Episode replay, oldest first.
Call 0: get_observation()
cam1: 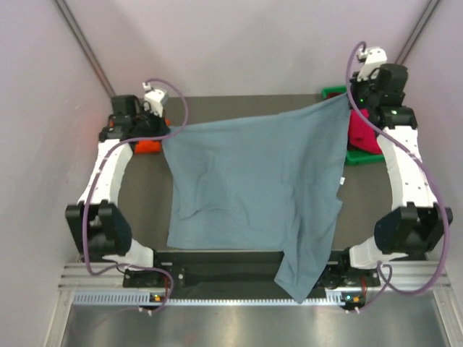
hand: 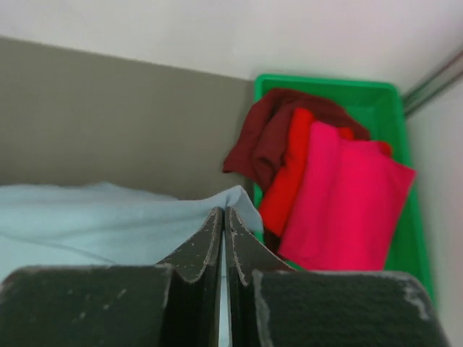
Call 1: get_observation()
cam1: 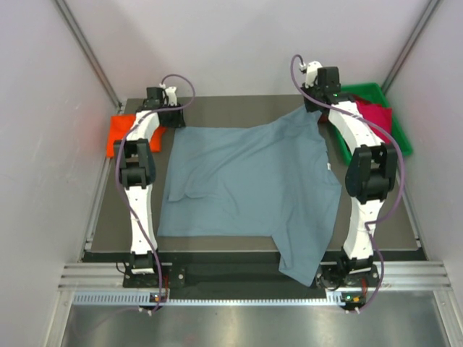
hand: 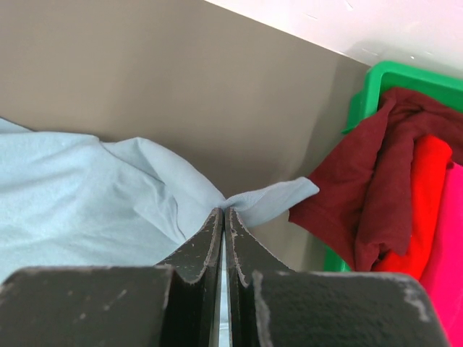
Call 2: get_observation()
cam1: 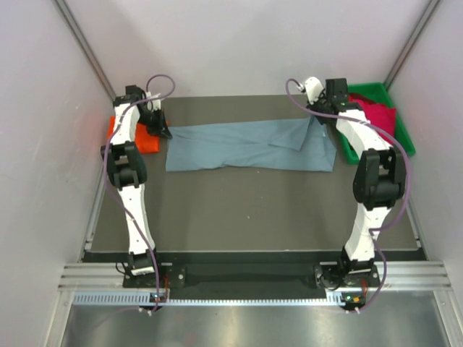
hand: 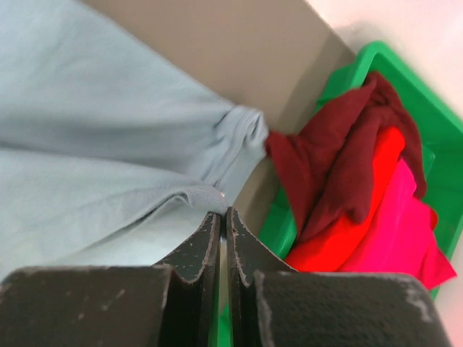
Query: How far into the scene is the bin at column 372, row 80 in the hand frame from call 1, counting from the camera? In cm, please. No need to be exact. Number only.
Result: 26
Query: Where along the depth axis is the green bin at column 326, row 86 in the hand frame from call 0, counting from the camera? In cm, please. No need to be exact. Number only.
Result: 48
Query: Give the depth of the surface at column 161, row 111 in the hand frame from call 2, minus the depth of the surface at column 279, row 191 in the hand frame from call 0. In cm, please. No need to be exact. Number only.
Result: -14
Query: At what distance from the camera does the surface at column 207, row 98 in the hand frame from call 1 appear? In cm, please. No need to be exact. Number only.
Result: 30
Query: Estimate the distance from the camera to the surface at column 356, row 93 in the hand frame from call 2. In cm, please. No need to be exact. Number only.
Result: 25
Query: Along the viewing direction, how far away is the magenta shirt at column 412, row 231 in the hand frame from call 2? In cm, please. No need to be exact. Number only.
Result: 32
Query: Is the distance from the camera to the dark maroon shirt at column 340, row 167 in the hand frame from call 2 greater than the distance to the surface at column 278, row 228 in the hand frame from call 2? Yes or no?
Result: No.
